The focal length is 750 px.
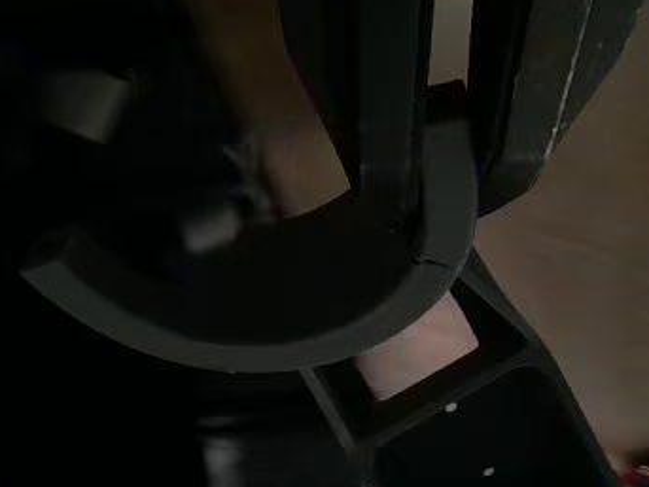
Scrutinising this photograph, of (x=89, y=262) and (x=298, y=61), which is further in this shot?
(x=89, y=262)

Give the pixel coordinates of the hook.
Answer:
[335,285]

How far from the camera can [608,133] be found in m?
0.214

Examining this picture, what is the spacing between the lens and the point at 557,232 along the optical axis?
24.7cm

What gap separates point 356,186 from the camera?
0.283ft

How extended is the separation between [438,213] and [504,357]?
0.222 ft

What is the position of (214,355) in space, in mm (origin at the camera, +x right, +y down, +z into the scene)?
(-17, 18, 120)

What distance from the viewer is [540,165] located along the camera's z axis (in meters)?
0.086

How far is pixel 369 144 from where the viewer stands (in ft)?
0.261

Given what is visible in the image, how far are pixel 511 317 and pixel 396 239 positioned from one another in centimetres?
4.3

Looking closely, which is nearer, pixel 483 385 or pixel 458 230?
pixel 458 230

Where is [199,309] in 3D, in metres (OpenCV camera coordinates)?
(-0.021, 0.011, 0.127)

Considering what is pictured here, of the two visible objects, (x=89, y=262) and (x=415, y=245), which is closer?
(x=415, y=245)

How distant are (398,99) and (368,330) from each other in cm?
4.7

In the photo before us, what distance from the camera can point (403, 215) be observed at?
0.090 m

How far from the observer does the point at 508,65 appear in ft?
0.243

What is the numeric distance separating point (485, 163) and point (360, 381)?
8.6 centimetres

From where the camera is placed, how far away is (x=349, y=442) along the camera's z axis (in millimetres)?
153
